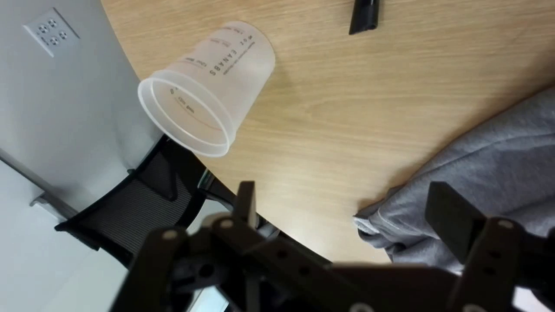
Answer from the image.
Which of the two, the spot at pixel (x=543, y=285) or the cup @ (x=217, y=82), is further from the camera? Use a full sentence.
Comparing how far the spot at pixel (x=543, y=285) and the cup @ (x=217, y=82) are from the camera, the farther is the cup @ (x=217, y=82).
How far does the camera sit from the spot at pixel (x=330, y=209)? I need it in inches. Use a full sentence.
The spot at pixel (x=330, y=209) sits 20.7 inches from the camera.
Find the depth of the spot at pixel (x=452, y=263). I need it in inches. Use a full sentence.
The camera sees the spot at pixel (x=452, y=263) at a depth of 15.4 inches.
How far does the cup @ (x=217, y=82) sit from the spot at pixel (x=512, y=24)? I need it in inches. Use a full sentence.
The distance of the spot at pixel (x=512, y=24) from the cup @ (x=217, y=82) is about 8.3 inches.
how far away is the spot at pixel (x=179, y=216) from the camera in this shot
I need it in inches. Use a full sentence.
The estimated depth of the spot at pixel (x=179, y=216) from the camera is 43.0 inches.
